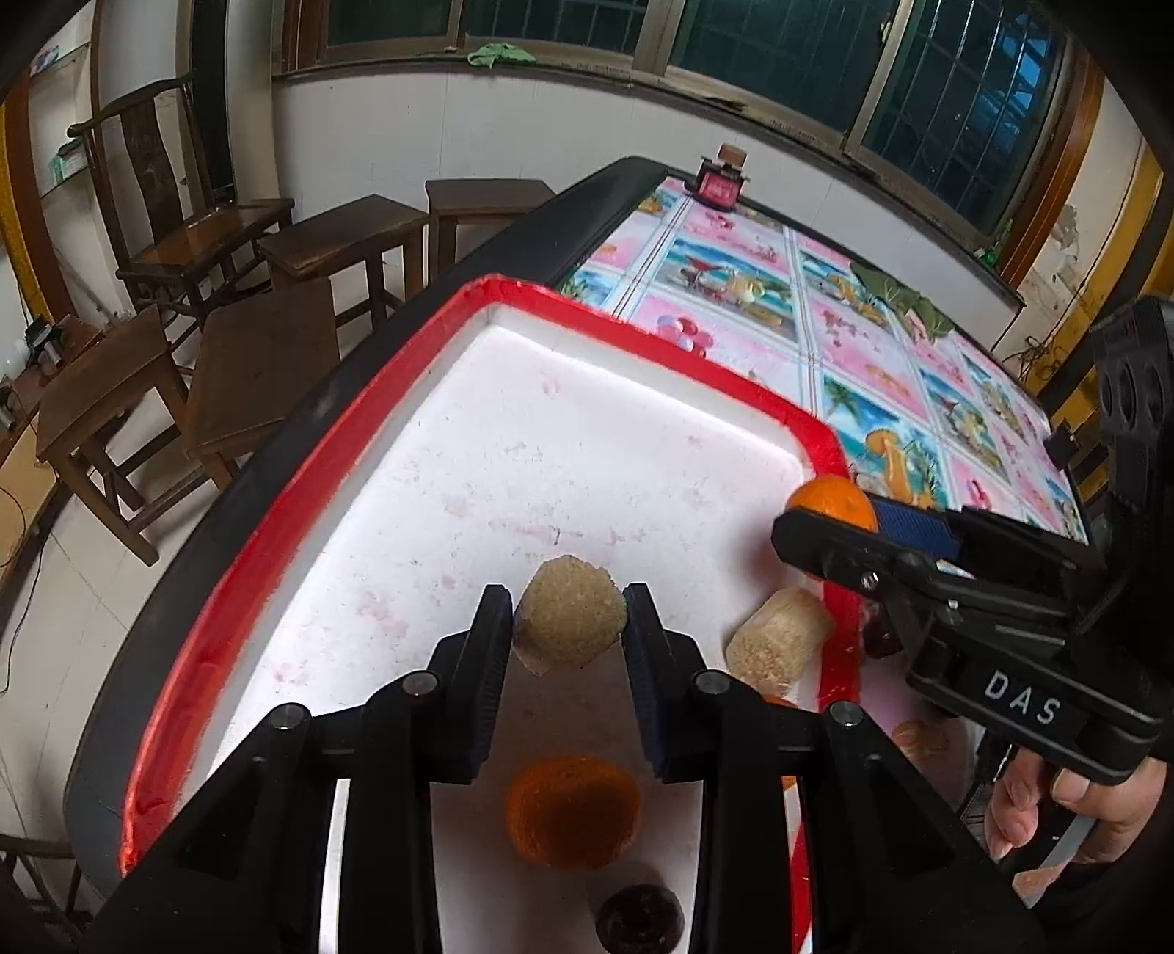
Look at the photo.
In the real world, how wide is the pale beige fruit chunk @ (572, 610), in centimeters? It measures about 2.6 cm.
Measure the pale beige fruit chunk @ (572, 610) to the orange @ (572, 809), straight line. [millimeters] My estimate is 52 mm.
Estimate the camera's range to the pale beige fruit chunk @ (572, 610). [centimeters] Its depth is about 10.7 cm.
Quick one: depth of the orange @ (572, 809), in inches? Its depth is about 3.6 in.
